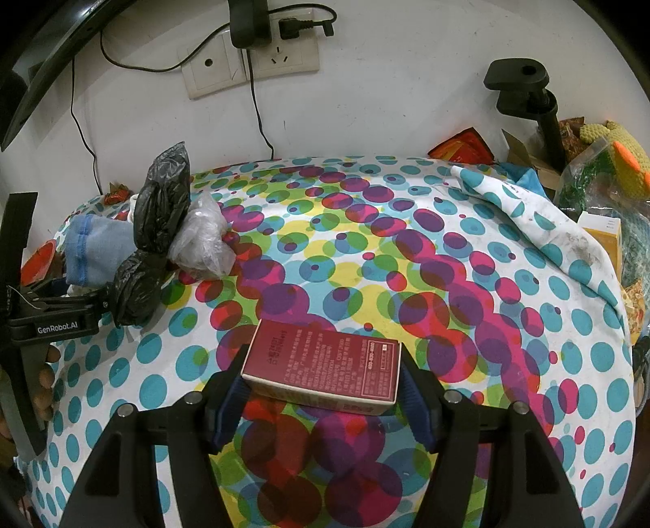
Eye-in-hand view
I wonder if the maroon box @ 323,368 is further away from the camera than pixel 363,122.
No
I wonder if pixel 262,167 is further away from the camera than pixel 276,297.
Yes
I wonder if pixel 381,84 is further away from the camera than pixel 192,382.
Yes
